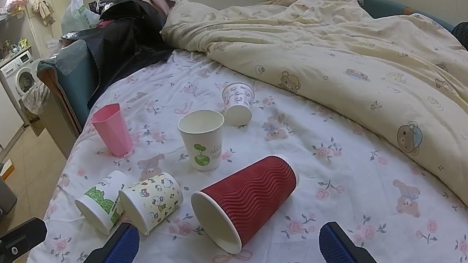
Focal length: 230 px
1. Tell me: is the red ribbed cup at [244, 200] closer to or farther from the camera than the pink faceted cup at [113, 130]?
closer
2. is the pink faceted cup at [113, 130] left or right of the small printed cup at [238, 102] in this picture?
left
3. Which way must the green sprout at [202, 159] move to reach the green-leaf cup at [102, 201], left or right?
left
